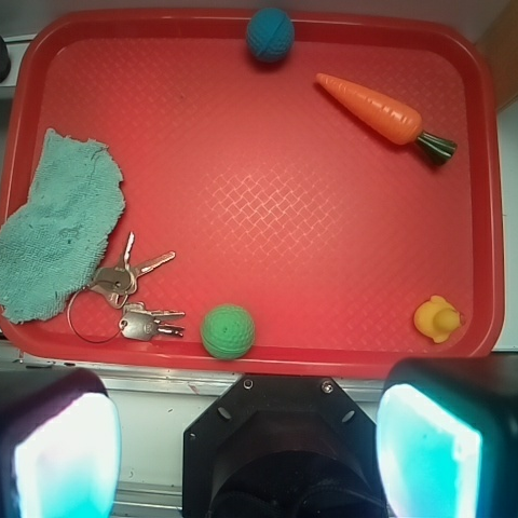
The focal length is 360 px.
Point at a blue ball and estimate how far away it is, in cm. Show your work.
Location: (270, 35)
Opposite edges: (246, 35), (294, 35)
Size in pixels = 294 - 246 = 48 px
Physical size ~ 4.2 cm
Depth = focal length * physical size / size in pixels = 360 * 4.2 / 48 = 31.5 cm
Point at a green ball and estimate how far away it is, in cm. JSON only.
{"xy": [228, 330], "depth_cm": 26.9}
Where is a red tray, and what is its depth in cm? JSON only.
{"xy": [251, 205], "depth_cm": 30.6}
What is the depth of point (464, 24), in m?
0.301
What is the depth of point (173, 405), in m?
0.298
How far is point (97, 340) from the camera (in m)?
0.303
